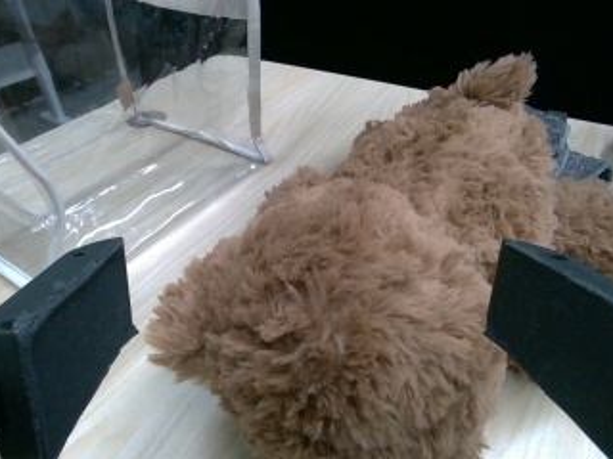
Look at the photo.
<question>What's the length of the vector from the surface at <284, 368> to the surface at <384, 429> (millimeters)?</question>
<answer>37 mm or so.</answer>
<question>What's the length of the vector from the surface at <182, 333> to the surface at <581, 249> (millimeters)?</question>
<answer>261 mm or so.</answer>
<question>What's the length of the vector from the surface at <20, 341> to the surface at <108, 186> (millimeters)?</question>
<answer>376 mm or so.</answer>
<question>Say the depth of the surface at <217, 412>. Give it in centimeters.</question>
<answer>The depth is 22.9 cm.</answer>
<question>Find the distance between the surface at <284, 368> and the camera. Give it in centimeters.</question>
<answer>Its depth is about 13.7 cm.</answer>
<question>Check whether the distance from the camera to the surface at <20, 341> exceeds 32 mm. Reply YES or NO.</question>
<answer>YES</answer>
